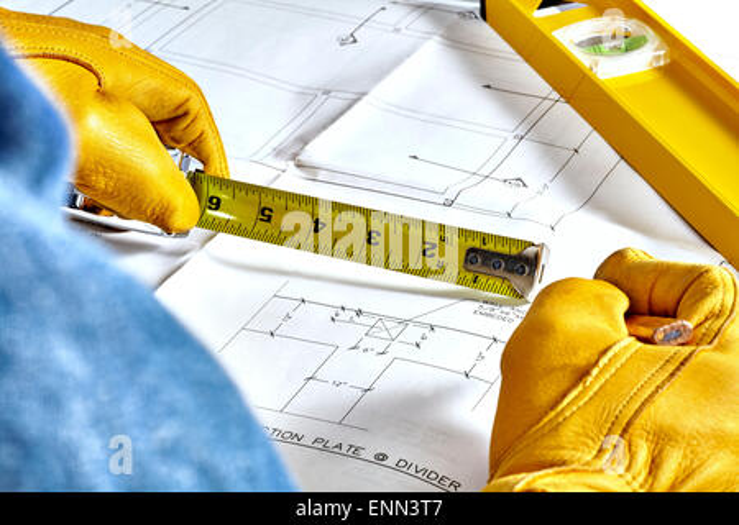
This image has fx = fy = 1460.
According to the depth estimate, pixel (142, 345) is 37.0 centimeters from the camera.
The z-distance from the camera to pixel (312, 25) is 83.5 centimeters.
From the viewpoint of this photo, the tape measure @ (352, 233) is 66.1 centimeters away.
